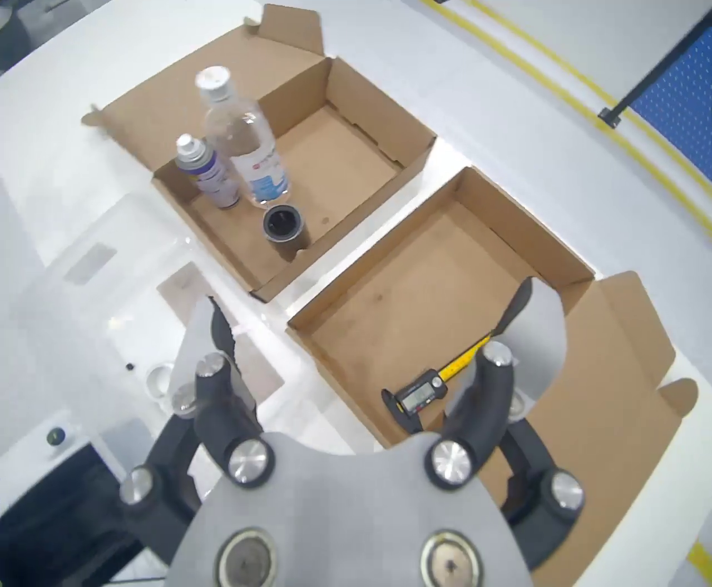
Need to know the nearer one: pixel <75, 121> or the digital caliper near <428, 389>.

It looks like the digital caliper near <428, 389> is nearer.

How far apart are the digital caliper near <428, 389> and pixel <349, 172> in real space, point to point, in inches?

Straight line: 12.9 inches.

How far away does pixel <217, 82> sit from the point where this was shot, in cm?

Close to 22.1 centimeters.

